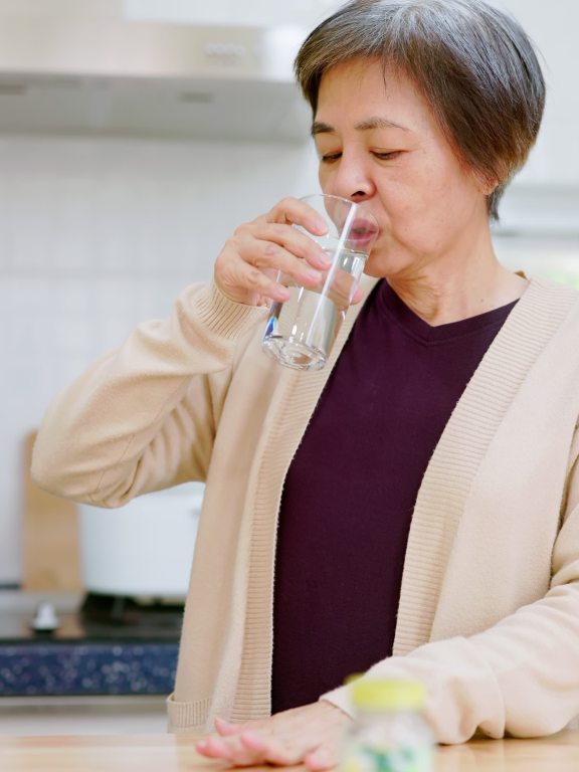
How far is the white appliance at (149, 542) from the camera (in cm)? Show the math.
Edges: (79, 542), (195, 542)
True span ~ 15.7 cm
Span in the image = 195 - 79 = 116 px
Focal length ~ 2040 px
Distance = focal length * true span / span in the image = 2040 * 15.7 / 116 = 276.1 cm
